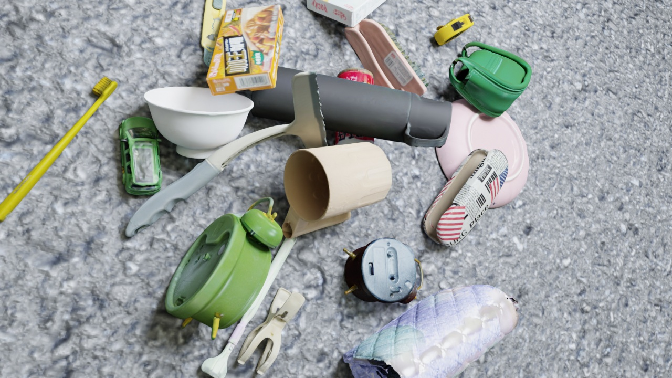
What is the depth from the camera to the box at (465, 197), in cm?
69.8
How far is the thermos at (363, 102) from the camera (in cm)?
59.6
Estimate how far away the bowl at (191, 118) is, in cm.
55.0
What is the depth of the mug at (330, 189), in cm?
58.4
